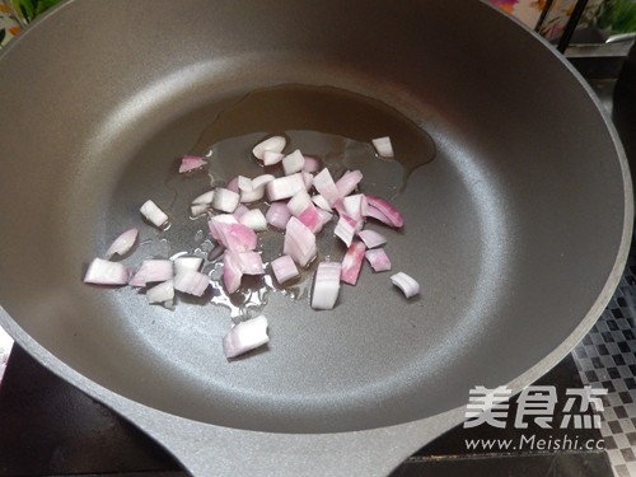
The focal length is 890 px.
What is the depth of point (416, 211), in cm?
40.0
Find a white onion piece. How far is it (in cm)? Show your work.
Pixel: (299, 242)
Endpoints: (291, 218), (305, 265)
Apparent size = √((305 - 291)² + (265 - 218)²) = 49 px
Real size ≈ 2.1 cm
Distance = focal length × real size / apparent size = 890 × 2.1 / 49 = 38.1 cm
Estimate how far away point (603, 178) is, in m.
0.359
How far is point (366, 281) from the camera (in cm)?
38.1
